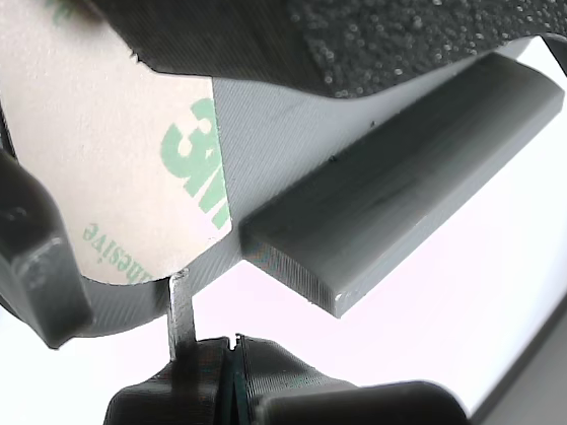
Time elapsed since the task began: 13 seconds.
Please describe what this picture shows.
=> The picture is a close-up of a grey plastic-looking part with a raised straight bar and a beige adhesive backing printed in green, with dark gripper parts around the edges and a bright white background.
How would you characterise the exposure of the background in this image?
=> The background is very bright and appears largely overexposed.
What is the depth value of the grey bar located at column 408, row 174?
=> 128 mm
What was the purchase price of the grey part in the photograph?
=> The photo cannot show that.
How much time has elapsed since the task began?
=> 13 seconds.
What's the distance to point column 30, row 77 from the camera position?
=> 74 mm
